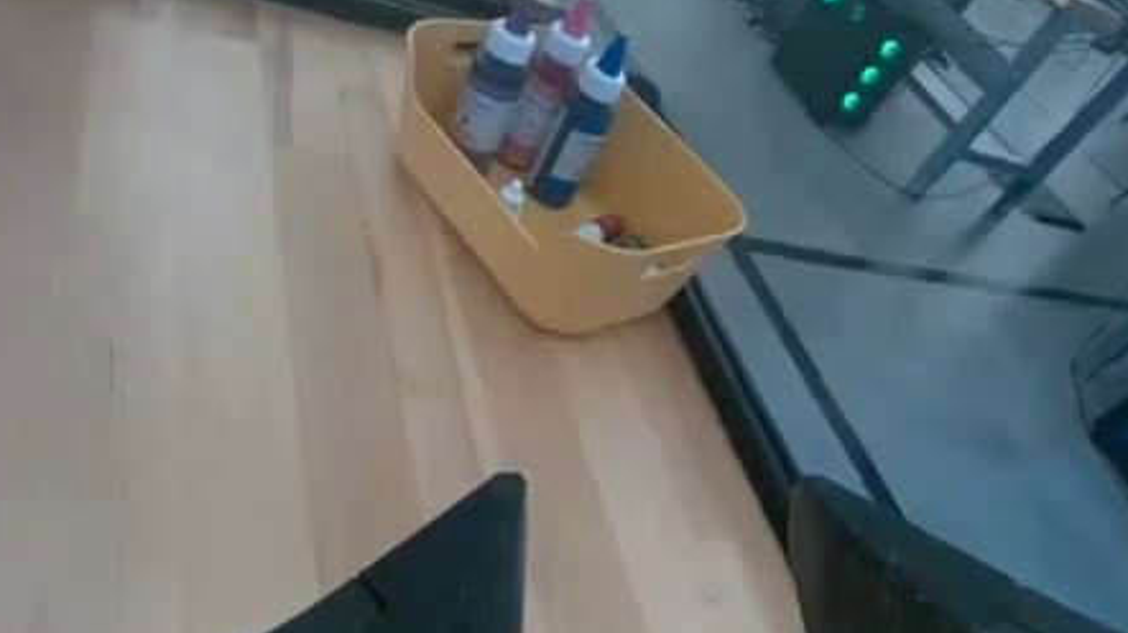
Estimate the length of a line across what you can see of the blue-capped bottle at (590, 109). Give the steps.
Physical span ~ 11.3 cm
Edges: (544, 202), (625, 40)
Apparent span = sqrt((625 - 544)**2 + (202 - 40)**2) = 181 px
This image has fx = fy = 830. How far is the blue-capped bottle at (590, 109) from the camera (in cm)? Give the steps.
Distance = focal length * physical span / apparent span = 830 * 11.3 / 181 = 51.8 cm
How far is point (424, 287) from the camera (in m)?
0.46
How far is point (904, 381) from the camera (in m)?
2.34
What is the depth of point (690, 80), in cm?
313.3
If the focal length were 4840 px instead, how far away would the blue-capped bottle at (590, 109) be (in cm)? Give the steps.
Distance = focal length * physical span / apparent span = 4840 * 11.3 / 181 = 302.2 cm
